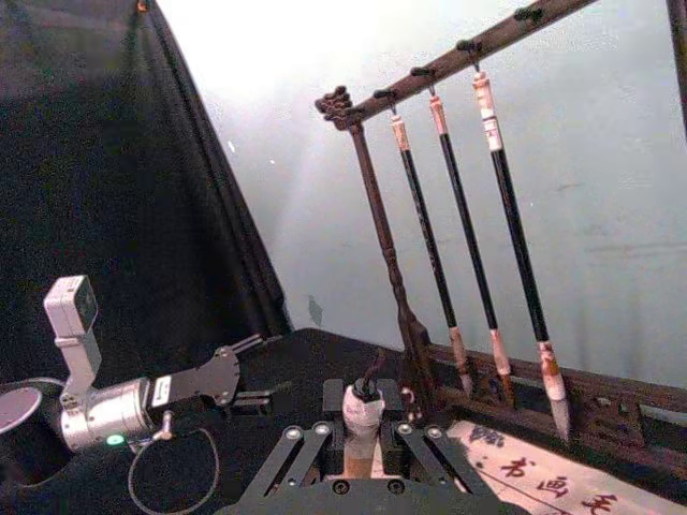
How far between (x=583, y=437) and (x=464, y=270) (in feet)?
0.780

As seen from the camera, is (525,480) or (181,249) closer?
(525,480)

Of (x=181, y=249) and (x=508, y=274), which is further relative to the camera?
(x=181, y=249)

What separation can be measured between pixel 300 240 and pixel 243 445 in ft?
1.323

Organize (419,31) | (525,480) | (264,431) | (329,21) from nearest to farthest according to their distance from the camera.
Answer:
(525,480) < (419,31) < (329,21) < (264,431)

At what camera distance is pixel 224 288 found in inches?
39.39

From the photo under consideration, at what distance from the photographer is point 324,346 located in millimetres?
832

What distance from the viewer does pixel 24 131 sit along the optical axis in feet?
2.658

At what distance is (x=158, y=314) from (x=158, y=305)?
0.82 inches

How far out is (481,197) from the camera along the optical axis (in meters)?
0.448

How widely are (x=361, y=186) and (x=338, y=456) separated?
0.522m

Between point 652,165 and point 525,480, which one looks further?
point 525,480

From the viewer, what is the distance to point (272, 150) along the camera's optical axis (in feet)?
2.655

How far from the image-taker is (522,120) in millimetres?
382

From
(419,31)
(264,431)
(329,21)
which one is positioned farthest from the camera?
(264,431)

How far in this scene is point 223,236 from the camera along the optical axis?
99.4 cm

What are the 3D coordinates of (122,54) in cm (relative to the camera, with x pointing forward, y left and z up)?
(93.1, 48.5, 45.4)

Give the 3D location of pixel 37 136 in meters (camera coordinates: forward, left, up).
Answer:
(0.822, 0.597, 0.238)

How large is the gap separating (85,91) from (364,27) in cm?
68.2

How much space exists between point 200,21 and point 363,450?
3.088ft

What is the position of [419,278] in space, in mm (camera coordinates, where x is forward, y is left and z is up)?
(587, -108, -28)

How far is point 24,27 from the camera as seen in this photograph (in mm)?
833

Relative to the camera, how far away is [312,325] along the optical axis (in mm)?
957
